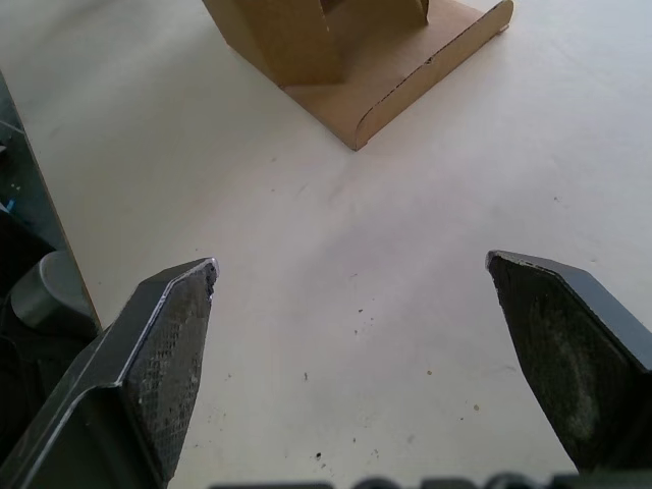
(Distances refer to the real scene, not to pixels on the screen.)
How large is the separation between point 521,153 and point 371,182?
6.2cm

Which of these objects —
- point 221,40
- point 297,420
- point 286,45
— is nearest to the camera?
point 297,420

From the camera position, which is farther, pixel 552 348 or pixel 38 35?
pixel 38 35

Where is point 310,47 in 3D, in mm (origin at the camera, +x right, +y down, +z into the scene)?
(-8, -92, 188)

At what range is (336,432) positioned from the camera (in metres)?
0.14

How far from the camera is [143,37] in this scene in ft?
0.94

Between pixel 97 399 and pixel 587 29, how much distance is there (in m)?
0.23

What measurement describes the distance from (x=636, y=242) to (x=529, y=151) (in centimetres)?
5.1

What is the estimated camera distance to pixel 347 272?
0.16 metres

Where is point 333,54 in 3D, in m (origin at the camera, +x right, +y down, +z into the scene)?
(0.003, -0.089, 0.188)

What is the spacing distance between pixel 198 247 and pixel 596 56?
0.20m

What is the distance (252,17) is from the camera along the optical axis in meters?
0.18

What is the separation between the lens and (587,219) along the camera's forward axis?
0.14 m

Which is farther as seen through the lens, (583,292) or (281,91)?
(281,91)

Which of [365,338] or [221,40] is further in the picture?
[221,40]

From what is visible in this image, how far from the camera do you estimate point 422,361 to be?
13.6 cm

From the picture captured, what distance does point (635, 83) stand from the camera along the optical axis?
15.9 centimetres

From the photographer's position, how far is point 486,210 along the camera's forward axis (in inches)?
6.07

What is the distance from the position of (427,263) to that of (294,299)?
5.4cm

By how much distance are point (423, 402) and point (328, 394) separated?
1.31 inches

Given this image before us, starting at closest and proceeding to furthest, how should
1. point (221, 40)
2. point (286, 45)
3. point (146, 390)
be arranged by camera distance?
point (146, 390)
point (286, 45)
point (221, 40)

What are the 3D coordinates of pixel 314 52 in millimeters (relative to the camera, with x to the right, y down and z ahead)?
(-6, -91, 190)

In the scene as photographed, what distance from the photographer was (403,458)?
125mm
